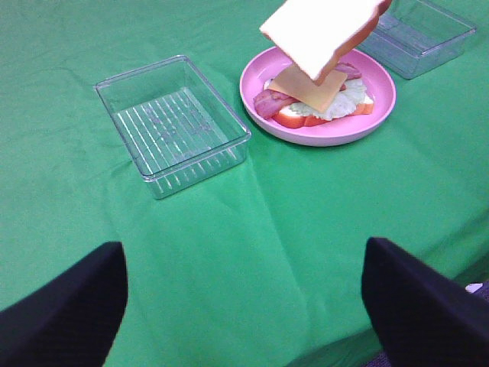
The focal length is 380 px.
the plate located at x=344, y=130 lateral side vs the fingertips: right
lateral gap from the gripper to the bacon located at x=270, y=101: right 4.4 cm
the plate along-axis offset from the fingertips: 37.9 cm
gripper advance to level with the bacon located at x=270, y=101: 40.5 cm
